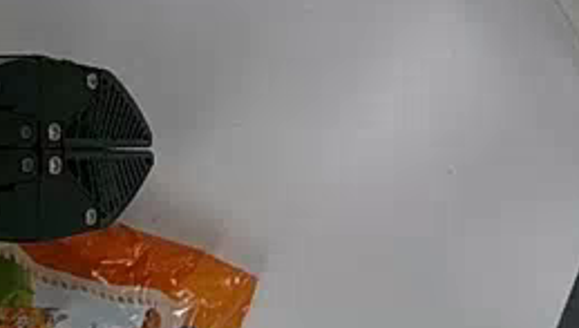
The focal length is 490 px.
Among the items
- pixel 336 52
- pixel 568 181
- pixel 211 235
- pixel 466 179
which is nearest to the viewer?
pixel 211 235

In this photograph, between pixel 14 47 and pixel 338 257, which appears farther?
pixel 338 257

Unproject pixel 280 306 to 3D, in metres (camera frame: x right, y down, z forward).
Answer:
(-0.005, 0.083, 0.287)

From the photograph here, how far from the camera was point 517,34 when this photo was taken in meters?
0.377

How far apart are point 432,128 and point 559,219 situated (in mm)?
189

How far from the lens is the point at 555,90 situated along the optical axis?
41.2cm

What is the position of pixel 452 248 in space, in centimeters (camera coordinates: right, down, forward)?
(12.2, 6.3, 36.0)

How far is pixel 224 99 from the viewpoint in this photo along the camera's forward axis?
25.6 cm

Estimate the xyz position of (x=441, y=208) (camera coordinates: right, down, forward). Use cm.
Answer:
(11.0, 3.2, 35.1)

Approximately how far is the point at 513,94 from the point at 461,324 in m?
0.186

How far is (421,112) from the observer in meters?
0.331

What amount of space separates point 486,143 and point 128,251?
279mm

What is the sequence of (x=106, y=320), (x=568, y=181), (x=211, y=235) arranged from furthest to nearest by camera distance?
(x=568, y=181) > (x=211, y=235) > (x=106, y=320)

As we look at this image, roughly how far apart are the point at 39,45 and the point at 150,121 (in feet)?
0.190

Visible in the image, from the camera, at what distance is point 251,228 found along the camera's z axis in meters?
0.272

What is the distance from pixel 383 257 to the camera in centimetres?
32.5

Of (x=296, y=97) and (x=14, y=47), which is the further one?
(x=296, y=97)

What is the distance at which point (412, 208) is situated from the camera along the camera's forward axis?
0.335 meters

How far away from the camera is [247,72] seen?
261 mm

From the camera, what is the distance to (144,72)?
233mm

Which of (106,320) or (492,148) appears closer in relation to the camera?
(106,320)

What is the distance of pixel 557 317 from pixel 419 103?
271 millimetres

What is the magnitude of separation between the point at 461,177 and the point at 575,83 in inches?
6.61
